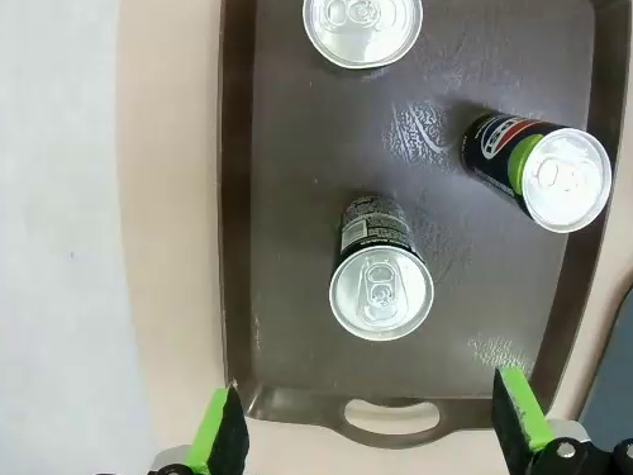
<question>The can tops at (x=377, y=284) or the spot at (x=156, y=175), which one's closer?</question>
<answer>The can tops at (x=377, y=284)</answer>
<question>Nearer to camera: the spot at (x=329, y=335), or the spot at (x=213, y=104)?</question>
<answer>The spot at (x=213, y=104)</answer>
<question>Which is more close to camera, the spot at (x=507, y=158) or the spot at (x=253, y=317)?</question>
<answer>The spot at (x=507, y=158)</answer>
<question>How far back from the lens is the spot at (x=455, y=24)? (in centimeters)</question>
<answer>29.7 cm</answer>
<question>So how far away from us is the spot at (x=443, y=416) in this picture? (in centimeters)</question>
<answer>40.5 cm</answer>
<question>How much is the distance from the can tops at (x=377, y=284) to the spot at (x=455, y=24)? (in centimeters)</question>
<answer>20.5 cm</answer>
